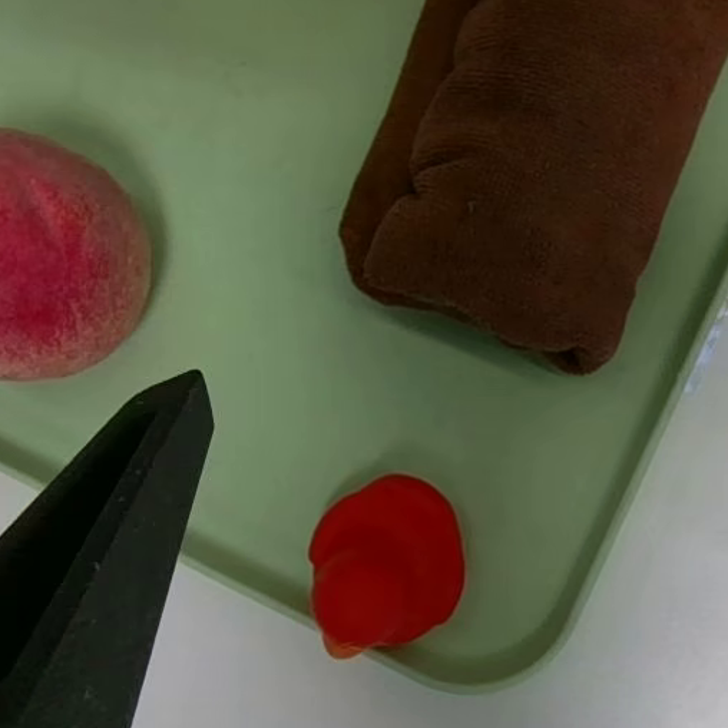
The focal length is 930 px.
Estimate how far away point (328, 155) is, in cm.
29.5
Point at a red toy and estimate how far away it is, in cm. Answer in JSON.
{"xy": [390, 539], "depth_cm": 26.4}
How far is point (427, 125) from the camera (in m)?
0.241
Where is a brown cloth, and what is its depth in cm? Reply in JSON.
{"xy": [581, 20], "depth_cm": 22.4}
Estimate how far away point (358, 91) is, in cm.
29.5
